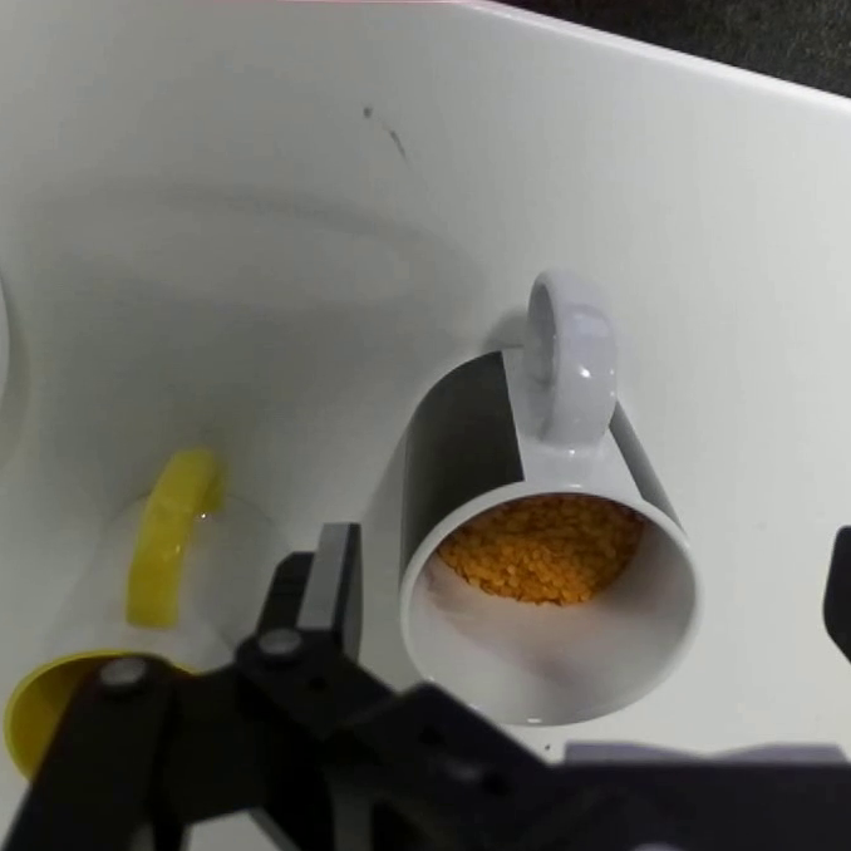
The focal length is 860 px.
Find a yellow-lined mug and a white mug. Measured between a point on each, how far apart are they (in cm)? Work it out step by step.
Yellow-lined mug: at (168, 591), depth ~ 26.3 cm
White mug: at (520, 431), depth ~ 25.2 cm
Gap in the image plane ~ 11.7 cm
Depth gap = 26.3 - 25.2 = 1.1 cm
Total distance = sqrt(gap in the image plane**2 + depth gap**2) = sqrt(11.7**2 + 1.1**2) = 11.8 cm
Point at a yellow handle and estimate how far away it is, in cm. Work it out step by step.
Location: (186, 497)
Edge pixels: (137, 625), (204, 449)
Apparent span = sqrt((204 - 137)**2 + (625 - 449)**2) = 188 px
Real span ~ 6.5 cm
Distance = focal length * real span / apparent span = 860 * 6.5 / 188 = 29.7 cm
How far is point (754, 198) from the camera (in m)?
0.287
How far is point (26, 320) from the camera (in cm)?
30.6
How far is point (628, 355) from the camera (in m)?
0.314
